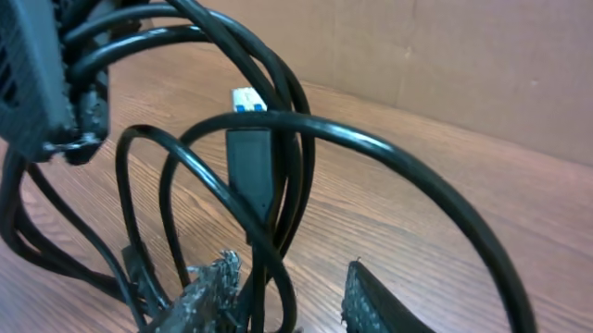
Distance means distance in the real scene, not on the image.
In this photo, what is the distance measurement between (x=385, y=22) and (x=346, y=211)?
1.092 ft

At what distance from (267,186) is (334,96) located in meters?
0.583

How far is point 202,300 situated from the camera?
0.065 meters

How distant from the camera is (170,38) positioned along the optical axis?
0.083 metres

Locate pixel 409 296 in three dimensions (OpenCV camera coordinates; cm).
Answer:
(13.6, 15.6, 35.4)

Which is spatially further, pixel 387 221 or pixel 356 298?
pixel 387 221

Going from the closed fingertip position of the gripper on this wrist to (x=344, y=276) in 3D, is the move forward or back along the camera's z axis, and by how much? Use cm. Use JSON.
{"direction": "forward", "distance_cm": 28.4}

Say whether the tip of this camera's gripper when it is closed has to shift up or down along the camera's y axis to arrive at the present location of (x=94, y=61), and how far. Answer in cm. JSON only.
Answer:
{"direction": "up", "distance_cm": 6.4}

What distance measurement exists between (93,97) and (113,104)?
0.749 m

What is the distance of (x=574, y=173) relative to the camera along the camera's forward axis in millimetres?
453

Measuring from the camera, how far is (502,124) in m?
0.500

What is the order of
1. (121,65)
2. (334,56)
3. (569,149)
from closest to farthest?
(569,149)
(334,56)
(121,65)

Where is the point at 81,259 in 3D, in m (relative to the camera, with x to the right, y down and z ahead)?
(-0.307, 0.136, 0.429)

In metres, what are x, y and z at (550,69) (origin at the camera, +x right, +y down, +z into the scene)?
(0.361, -0.134, 0.418)

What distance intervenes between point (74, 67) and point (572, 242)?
0.525 meters

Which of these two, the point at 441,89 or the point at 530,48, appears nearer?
the point at 530,48

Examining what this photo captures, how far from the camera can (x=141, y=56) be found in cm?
88.8

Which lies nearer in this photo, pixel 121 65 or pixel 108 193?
pixel 108 193

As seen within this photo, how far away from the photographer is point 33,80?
78 mm

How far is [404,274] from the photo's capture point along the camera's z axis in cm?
37.2

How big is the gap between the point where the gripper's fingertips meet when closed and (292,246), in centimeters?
32.8

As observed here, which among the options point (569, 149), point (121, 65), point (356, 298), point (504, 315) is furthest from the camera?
point (121, 65)

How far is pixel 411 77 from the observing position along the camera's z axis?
0.546 m

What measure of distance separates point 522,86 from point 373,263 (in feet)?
1.150

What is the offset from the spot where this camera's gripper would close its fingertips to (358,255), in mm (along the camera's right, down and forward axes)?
(85, 85, 300)

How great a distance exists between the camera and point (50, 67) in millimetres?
79

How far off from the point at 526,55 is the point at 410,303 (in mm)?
382
